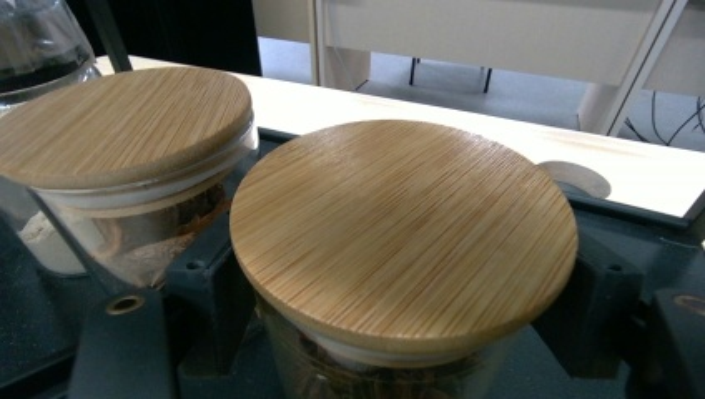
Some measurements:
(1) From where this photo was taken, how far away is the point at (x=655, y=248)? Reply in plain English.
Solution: Estimated at 0.179 m.
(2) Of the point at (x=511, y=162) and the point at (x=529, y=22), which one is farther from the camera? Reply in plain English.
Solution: My answer is the point at (x=529, y=22).
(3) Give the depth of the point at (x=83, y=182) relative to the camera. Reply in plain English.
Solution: Roughly 0.079 m from the viewpoint.
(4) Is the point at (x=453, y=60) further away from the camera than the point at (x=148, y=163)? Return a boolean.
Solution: True
